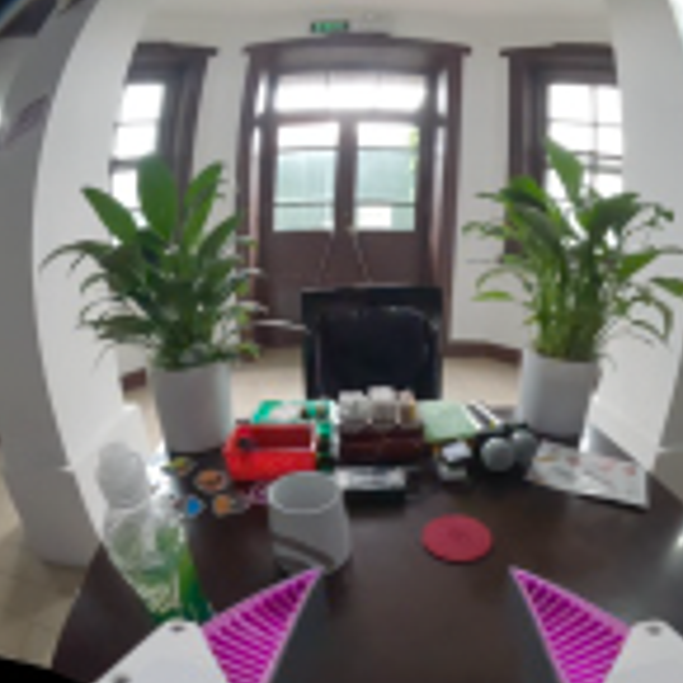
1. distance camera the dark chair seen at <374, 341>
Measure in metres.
1.149
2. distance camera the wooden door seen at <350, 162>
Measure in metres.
3.535
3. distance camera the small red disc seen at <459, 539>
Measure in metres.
0.451
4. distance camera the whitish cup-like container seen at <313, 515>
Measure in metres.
0.393
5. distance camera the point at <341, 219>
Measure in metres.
3.680
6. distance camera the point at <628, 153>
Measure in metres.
1.178
